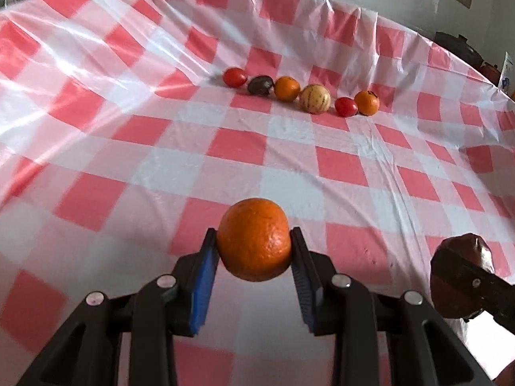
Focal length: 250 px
Say which is nearer to the lens: the red-and-white checked tablecloth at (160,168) or the tomato. The red-and-white checked tablecloth
So how far away from us is the dark fruit in this picture, in centimetres? 34.2 centimeters
Jaw opening for the striped pale melon, in centimetres? 4.6 centimeters
depth from camera for the striped pale melon
In centimetres, please. 31.7 centimeters
